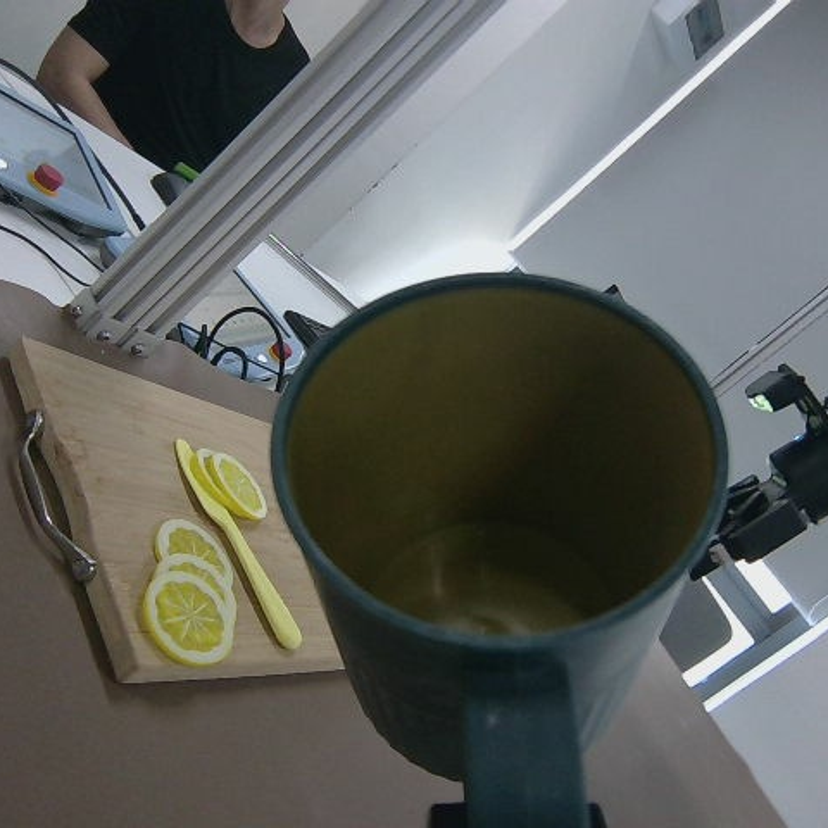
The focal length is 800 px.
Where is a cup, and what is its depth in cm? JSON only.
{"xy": [499, 447], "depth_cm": 18.0}
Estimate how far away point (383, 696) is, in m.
0.13
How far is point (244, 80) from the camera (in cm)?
159.9
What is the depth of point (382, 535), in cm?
18.6
